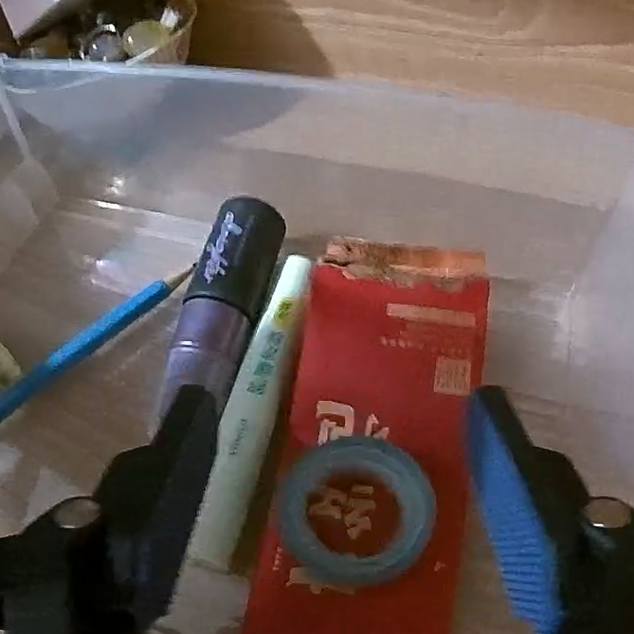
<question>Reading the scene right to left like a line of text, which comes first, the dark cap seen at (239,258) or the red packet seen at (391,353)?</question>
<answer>the red packet</answer>
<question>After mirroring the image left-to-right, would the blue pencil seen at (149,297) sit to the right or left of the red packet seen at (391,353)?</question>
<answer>right</answer>
